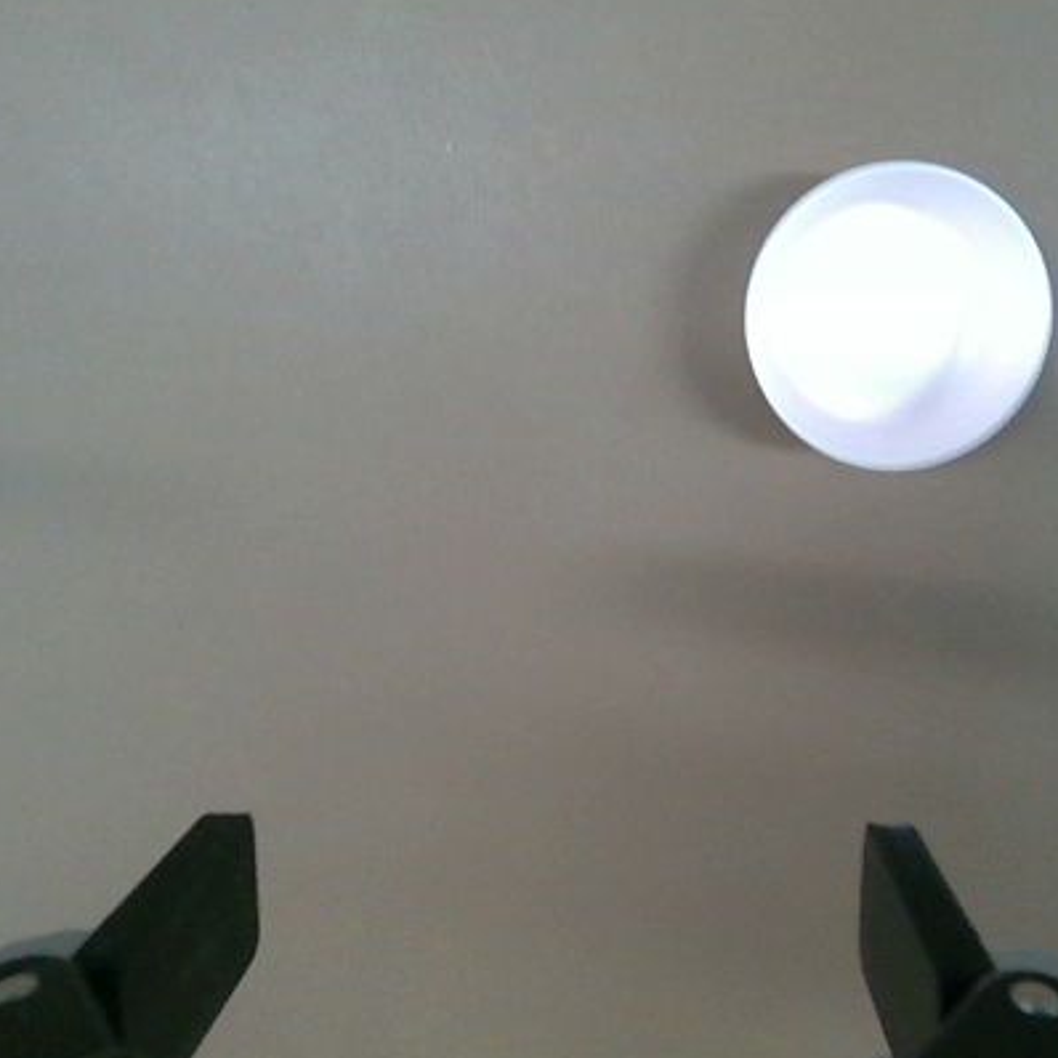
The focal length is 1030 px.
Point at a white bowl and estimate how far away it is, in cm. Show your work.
Pixel: (897, 293)
Opposite edges: (745, 316), (1051, 316)
Apparent span = 1051 − 745 = 306 px
True span ≈ 12.5 cm
Distance from the camera = focal length × true span ÷ apparent span = 1030 × 12.5 ÷ 306 = 42.1 cm
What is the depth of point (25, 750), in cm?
50.3
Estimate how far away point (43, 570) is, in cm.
48.5
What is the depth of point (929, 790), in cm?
48.7
